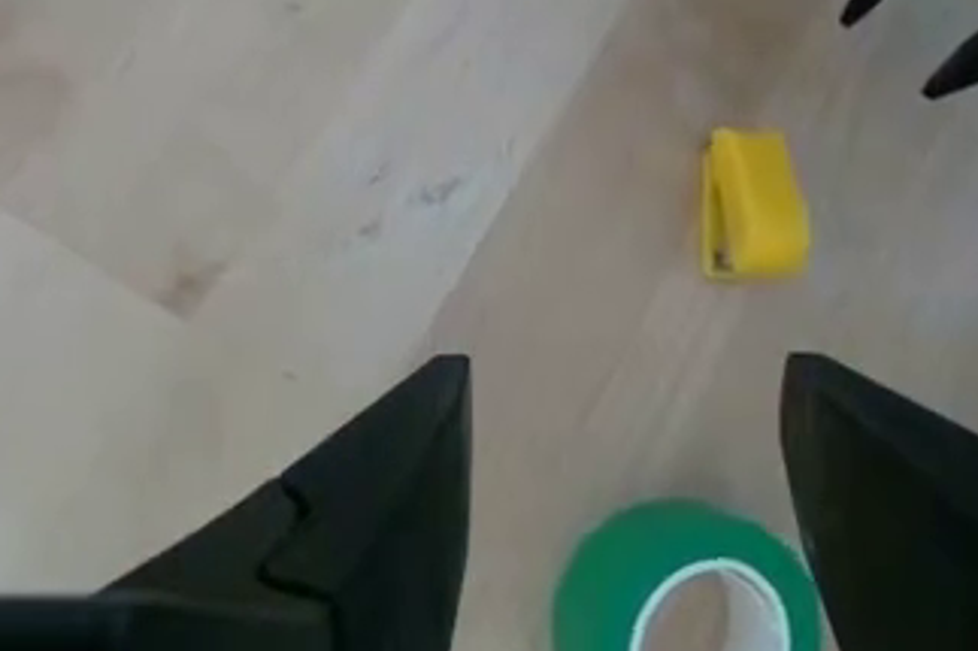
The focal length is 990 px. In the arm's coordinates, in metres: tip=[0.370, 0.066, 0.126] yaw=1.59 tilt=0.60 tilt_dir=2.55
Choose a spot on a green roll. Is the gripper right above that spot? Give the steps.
Green roll: pixel (604, 607)
Where the gripper would land: (376, 367)
Offset right in the picture ~ 0.050 m
Offset up in the picture ~ -0.055 m
Picture right, in the arm's axes = (cos(yaw), sin(yaw)) = (cos(1.59), sin(1.59)) = (-0.019, 1.000)
Picture up, in the arm's axes = (-sin(yaw), cos(yaw)) = (-1.000, -0.019)
Move = offset right * picture right + offset up * picture up = 0.050 * (-0.019, 1.000) + (-0.055) * (-1.000, -0.019) = (0.054, 0.051) m
Goal = tip + move = (0.370, 0.066) + (0.054, 0.051) = (0.424, 0.117) m
Length of the move = sqrt(0.054**2 + 0.051**2) = 0.074 m
Lined up (within 0.02 m)? 0.074 >= 0.02, so no
